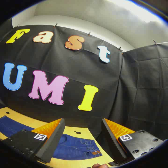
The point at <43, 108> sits 65.0 cm from the camera.
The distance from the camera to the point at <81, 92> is 76.7 cm.
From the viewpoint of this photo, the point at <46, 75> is 67.6 cm away.
